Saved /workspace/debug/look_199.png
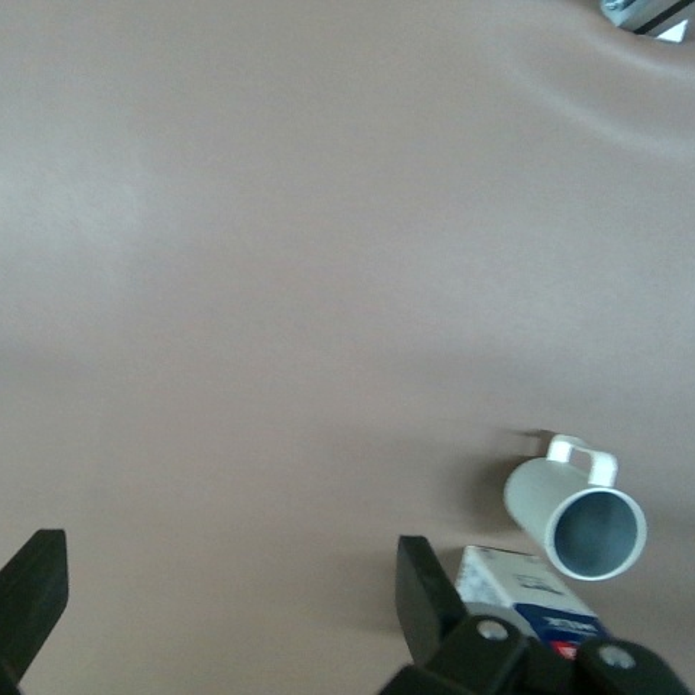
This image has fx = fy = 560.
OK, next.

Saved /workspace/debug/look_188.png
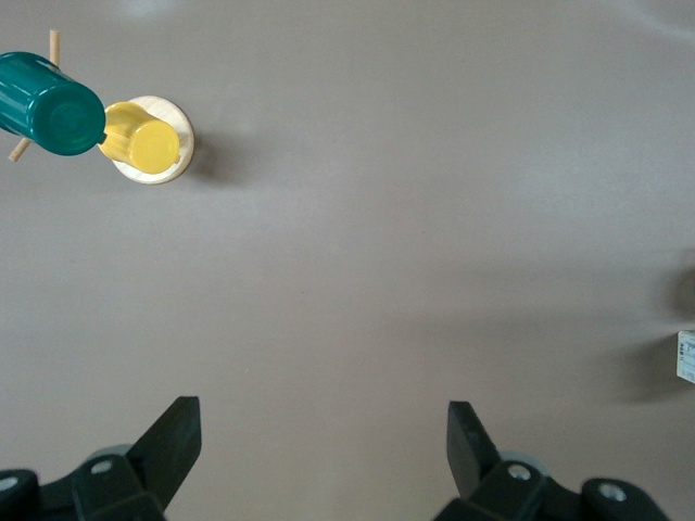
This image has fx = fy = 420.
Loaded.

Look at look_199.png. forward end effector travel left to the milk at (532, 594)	0.31 m
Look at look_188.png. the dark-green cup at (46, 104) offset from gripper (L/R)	left 0.25 m
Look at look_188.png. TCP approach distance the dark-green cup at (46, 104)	0.21 m
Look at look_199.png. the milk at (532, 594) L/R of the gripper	right
